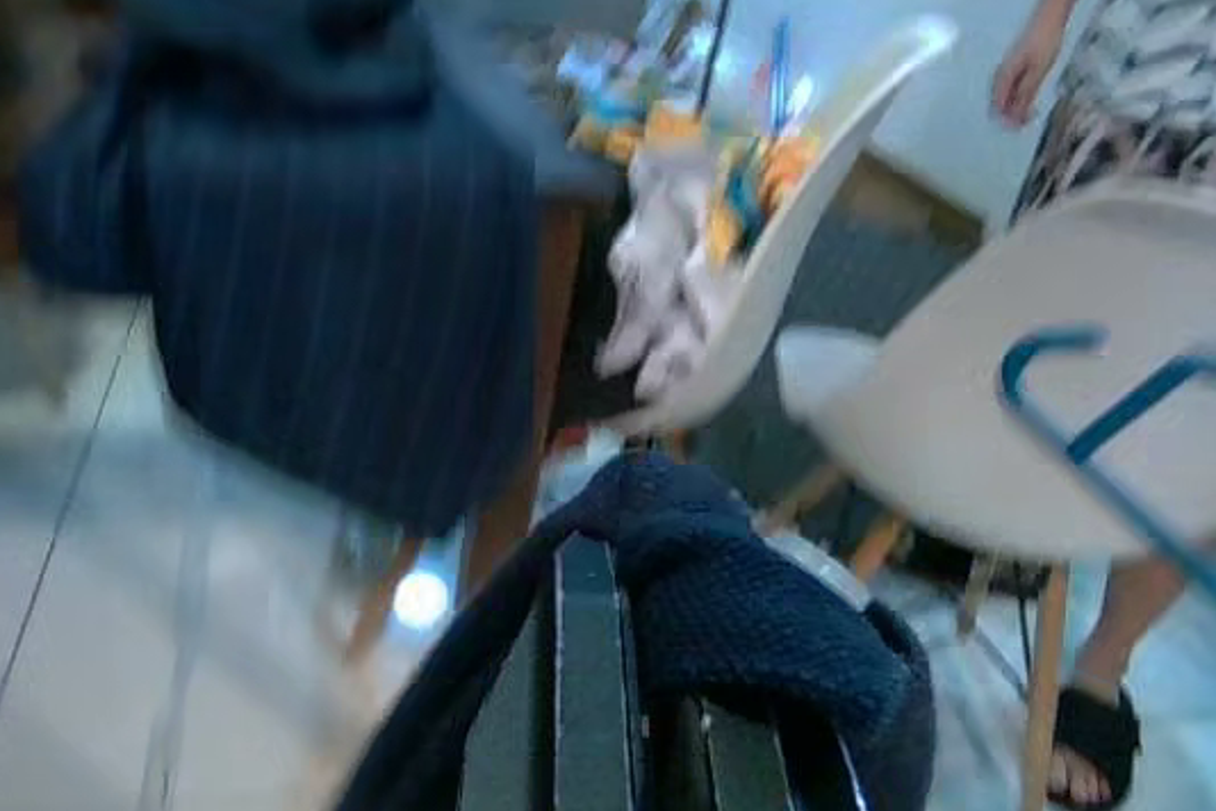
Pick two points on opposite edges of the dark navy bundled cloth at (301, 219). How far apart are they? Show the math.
True size: about 26.6 cm
Edges: (53, 130), (533, 303)
Apparent size = sqrt((533 - 53)^2 + (303 - 130)^2) = 510 px
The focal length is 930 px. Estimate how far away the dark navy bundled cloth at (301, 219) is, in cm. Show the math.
Distance from the camera = focal length * true size / apparent size = 930 * 26.6 / 510 = 48.5 cm
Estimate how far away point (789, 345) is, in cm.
92.4
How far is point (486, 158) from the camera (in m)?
0.521
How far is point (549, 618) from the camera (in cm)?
8.4
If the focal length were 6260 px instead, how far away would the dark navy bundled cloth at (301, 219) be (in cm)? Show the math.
Distance from the camera = focal length * true size / apparent size = 6260 * 26.6 / 510 = 326.5 cm
